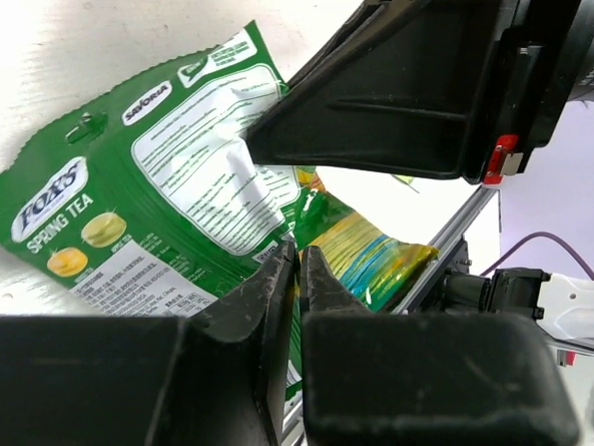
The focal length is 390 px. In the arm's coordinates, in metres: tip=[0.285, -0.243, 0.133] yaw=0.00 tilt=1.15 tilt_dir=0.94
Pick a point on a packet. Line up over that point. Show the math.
Packet: pixel (138, 200)
Spot straight below the gripper: (141, 232)
Offset right in the picture ≈ -0.044 m
Offset up in the picture ≈ 0.020 m
Picture right, in the arm's axes = (cos(yaw), sin(yaw)) = (cos(0.00), sin(0.00)) = (1.000, 0.000)
Picture up, in the arm's axes = (-sin(yaw), cos(yaw)) = (0.000, 1.000)
Move = offset right * picture right + offset up * picture up = -0.044 * (1.000, 0.000) + 0.020 * (0.000, 1.000) = (-0.044, 0.020) m
New position = tip + move = (0.285, -0.243) + (-0.044, 0.020) = (0.241, -0.223) m
Distance to move = sqrt((-0.044)^2 + 0.020^2) = 0.048 m
Lined up before moving (within 0.02 m)? 0.048 >= 0.02, so no
